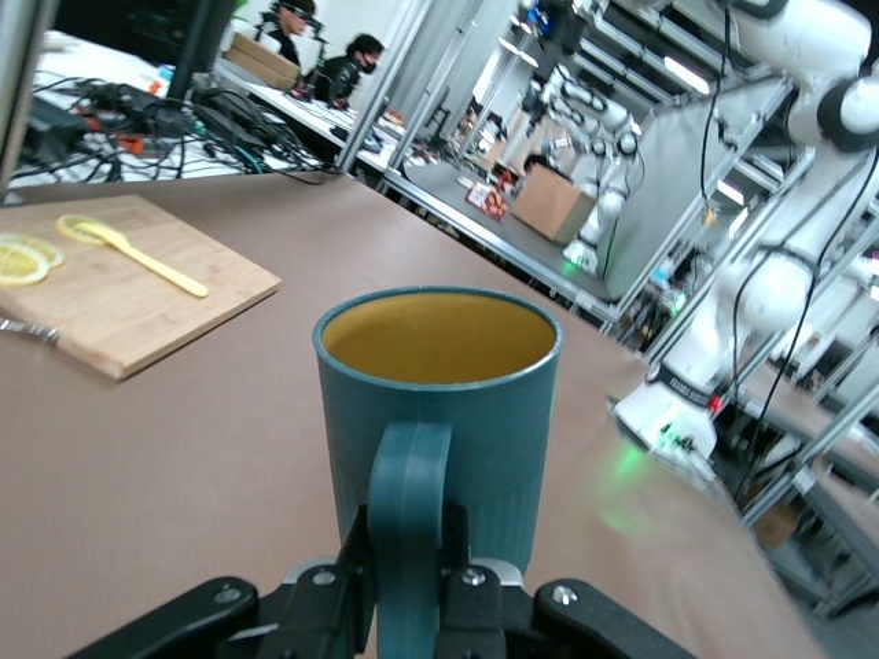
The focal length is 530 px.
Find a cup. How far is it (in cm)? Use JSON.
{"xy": [407, 442], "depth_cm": 12.9}
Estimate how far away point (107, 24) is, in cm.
97.7
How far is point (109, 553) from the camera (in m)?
0.335
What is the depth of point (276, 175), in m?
1.264
